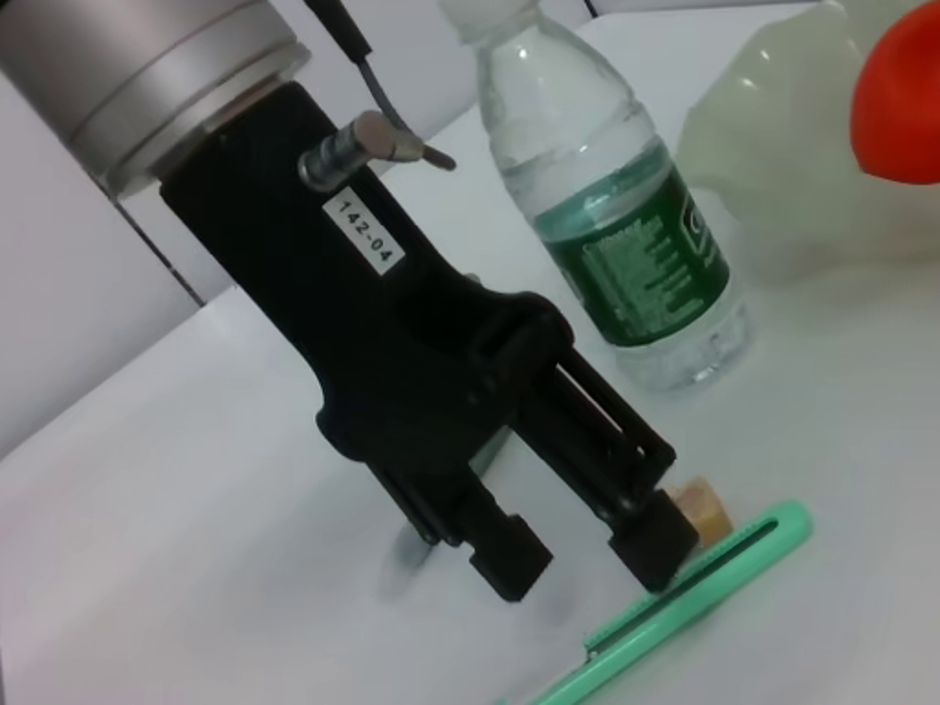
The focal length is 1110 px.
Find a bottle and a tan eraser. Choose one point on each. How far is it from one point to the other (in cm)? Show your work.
Bottle: pixel (579, 152), depth ≈ 39.5 cm
Tan eraser: pixel (699, 500), depth ≈ 36.8 cm
Offset across the image ≈ 12.6 cm
Depth offset = 39.5 - 36.8 = 2.7 cm
Total distance = √(offset across the image² + depth offset²) = √(12.6² + 2.7²) = 12.9 cm
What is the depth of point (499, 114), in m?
0.397
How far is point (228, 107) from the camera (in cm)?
26.7
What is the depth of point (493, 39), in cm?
38.4
